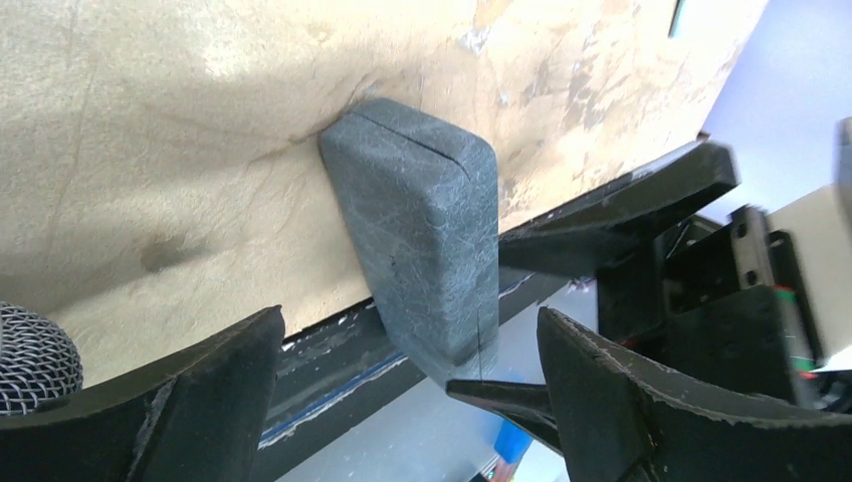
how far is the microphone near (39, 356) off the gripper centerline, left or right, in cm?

8.9 centimeters left

